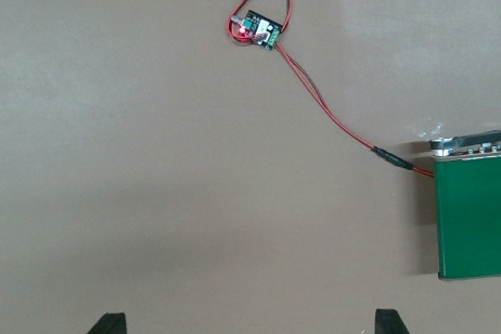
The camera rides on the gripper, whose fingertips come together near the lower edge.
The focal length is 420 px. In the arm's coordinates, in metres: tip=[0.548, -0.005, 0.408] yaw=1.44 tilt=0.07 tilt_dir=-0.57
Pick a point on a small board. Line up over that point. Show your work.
Small board: at (255, 29)
Going straight down, the gripper lands at: (281, 161)
Offset right in the picture ≈ -0.031 m
Offset up in the picture ≈ 0.173 m
Picture right, in the arm's axes = (cos(yaw), sin(yaw)) = (cos(1.44), sin(1.44)) = (0.130, 0.991)
Picture up, in the arm's axes = (-sin(yaw), cos(yaw)) = (-0.991, 0.130)
Move = offset right · picture right + offset up · picture up = -0.031 · (0.130, 0.991) + 0.173 · (-0.991, 0.130) = (-0.175, -0.008) m
Target = tip + move = (0.548, -0.005) + (-0.175, -0.008) = (0.373, -0.013) m
Length of the move = √((-0.175)² + (-0.008)²) = 0.175 m
Lined up already (within 0.02 m)? 0.175 ≥ 0.02, so no
